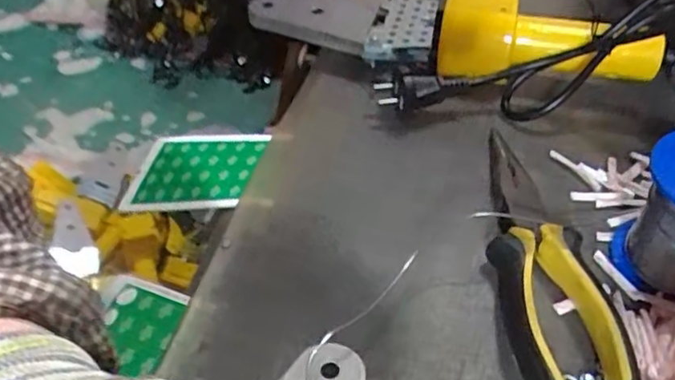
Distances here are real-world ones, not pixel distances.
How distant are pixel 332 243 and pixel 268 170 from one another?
7.0 cm

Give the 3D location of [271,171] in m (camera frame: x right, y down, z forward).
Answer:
(-0.037, -0.010, 0.351)

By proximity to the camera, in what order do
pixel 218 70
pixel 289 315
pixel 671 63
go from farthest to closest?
1. pixel 218 70
2. pixel 671 63
3. pixel 289 315

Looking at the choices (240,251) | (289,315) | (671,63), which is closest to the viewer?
(289,315)

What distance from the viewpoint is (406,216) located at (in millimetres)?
317

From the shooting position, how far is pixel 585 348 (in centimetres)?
26.5

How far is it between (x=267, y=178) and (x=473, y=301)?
0.14m

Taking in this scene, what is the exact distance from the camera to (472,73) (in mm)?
375

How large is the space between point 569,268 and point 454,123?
0.435 feet

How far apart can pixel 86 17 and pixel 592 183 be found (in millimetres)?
2276

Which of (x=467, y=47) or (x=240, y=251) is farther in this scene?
(x=467, y=47)

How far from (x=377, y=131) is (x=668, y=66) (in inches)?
7.62

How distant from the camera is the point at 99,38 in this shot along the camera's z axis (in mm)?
2070

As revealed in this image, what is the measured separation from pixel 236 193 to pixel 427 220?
105 mm

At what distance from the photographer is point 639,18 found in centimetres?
34.1

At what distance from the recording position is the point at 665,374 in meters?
0.23

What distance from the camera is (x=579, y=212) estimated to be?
0.33 m

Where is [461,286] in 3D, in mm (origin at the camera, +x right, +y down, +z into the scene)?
(59, 46, 286)

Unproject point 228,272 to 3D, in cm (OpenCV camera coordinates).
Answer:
(-5.1, 3.9, 29.2)

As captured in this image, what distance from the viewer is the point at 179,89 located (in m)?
1.93

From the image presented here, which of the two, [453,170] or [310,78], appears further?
[310,78]

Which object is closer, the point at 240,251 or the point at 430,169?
the point at 240,251

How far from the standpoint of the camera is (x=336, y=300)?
0.28m
